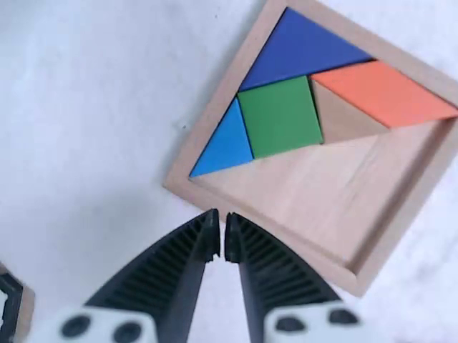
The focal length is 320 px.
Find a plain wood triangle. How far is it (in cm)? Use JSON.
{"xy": [345, 120], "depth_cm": 17.4}
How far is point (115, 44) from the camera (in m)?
0.186
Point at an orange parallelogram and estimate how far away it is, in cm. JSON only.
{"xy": [383, 92], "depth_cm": 17.0}
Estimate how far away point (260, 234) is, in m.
0.113
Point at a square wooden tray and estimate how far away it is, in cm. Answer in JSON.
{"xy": [401, 207], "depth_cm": 18.1}
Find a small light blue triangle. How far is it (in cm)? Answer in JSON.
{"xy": [227, 143], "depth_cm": 17.9}
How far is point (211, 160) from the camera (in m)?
0.180
